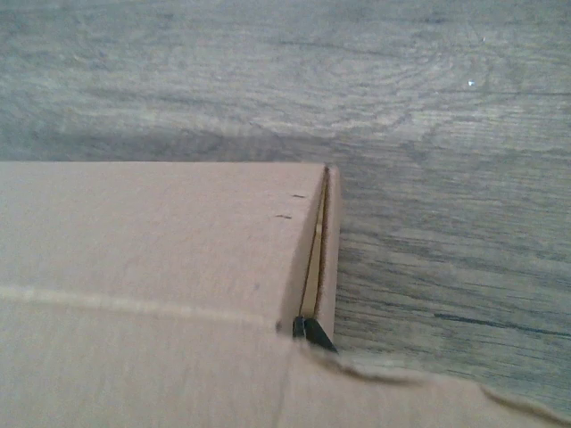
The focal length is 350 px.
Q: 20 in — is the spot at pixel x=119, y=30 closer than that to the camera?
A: Yes.
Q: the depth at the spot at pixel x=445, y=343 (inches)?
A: 5.9 in.
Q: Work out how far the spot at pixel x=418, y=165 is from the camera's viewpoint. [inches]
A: 6.8 in.
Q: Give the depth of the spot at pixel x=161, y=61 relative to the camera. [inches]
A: 8.8 in.
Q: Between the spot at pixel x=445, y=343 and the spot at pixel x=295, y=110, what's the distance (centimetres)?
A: 13.8 cm.
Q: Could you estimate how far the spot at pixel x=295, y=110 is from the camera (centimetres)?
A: 19.4 cm.
